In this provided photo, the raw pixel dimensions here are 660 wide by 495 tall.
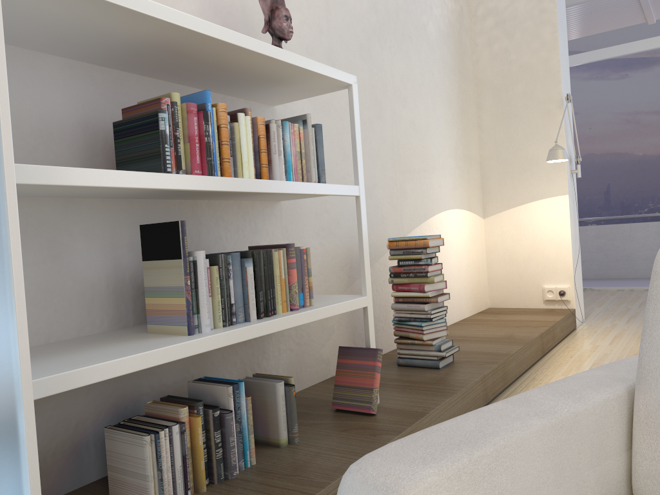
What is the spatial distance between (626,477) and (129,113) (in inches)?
61.4

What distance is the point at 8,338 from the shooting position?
97 centimetres

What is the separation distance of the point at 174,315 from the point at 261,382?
0.48 m

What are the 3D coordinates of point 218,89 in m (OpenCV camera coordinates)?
(-0.45, -0.64, 2.32)

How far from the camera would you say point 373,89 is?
11.4 ft

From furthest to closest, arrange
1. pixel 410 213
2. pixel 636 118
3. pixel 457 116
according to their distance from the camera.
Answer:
pixel 636 118 > pixel 457 116 > pixel 410 213

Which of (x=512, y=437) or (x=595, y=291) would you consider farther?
(x=595, y=291)

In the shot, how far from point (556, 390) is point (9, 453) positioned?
3.18 ft

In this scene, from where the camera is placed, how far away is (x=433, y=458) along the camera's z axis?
0.80 metres

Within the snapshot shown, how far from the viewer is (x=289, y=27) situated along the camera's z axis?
7.46 feet

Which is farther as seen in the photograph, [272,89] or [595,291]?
[595,291]

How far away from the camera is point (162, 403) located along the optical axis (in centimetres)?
176

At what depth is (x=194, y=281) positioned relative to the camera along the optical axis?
1700 millimetres

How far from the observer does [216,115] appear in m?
1.81

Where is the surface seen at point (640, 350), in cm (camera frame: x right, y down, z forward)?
(57, 19, 104)

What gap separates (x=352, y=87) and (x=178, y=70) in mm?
726

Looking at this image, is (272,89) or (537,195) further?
(537,195)

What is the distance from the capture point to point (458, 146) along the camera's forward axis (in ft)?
15.1

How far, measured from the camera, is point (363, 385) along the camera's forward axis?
2.33 meters

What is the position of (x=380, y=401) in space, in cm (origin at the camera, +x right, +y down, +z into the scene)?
(22, 67, 248)

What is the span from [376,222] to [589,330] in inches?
88.6

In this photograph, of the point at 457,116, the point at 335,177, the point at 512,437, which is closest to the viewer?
the point at 512,437

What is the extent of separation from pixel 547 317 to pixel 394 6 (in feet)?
8.21
